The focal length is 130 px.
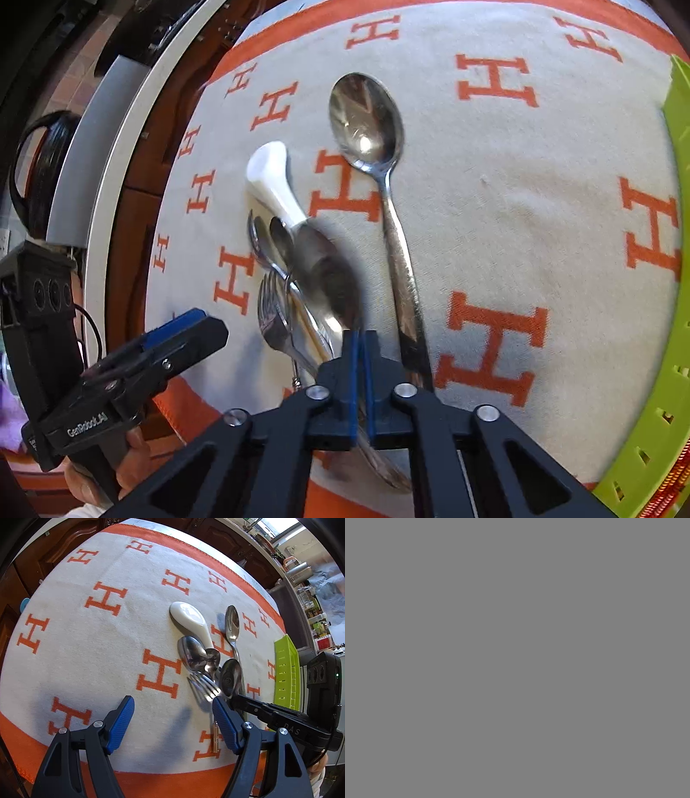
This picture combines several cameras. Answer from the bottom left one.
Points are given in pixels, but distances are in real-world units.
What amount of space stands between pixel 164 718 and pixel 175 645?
8.4 cm

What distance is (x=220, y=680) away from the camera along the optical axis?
156 mm

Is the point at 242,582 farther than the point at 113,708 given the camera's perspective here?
Yes

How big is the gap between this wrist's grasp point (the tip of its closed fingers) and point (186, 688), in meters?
0.028

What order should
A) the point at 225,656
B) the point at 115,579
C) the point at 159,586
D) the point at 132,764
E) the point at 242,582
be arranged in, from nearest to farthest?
the point at 132,764 < the point at 115,579 < the point at 159,586 < the point at 225,656 < the point at 242,582

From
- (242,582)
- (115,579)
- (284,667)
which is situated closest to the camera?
(115,579)

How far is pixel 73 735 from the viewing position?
6.0cm

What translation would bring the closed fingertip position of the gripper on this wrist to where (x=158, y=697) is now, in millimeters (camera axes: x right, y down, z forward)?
(-14, 0, 7)

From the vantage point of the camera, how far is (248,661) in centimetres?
21.0

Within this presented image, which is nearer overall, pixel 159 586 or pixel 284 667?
pixel 159 586

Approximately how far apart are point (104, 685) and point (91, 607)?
0.092 metres

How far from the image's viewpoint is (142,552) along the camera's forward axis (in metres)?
0.171

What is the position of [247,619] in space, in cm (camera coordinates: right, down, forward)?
(16.4, -9.6, 24.0)

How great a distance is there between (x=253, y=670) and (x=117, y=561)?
0.982ft

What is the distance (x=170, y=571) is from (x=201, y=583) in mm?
61

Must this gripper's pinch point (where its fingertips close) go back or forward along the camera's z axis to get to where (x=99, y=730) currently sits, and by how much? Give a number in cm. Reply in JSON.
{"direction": "back", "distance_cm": 6.4}

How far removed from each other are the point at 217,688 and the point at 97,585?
20.4cm

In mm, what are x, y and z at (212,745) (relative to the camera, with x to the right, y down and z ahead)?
(56, 110, 150)

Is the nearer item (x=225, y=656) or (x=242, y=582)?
(x=225, y=656)

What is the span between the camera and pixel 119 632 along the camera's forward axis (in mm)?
134

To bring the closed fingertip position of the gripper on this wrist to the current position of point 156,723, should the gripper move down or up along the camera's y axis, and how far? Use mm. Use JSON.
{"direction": "down", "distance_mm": 28}

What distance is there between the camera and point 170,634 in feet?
0.516

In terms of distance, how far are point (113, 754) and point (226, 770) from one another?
0.177 metres

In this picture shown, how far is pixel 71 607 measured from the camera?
11.4 cm

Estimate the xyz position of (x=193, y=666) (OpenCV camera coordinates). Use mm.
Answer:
(26, 2, 155)

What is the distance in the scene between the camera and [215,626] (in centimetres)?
19.2

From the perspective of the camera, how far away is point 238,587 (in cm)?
26.3
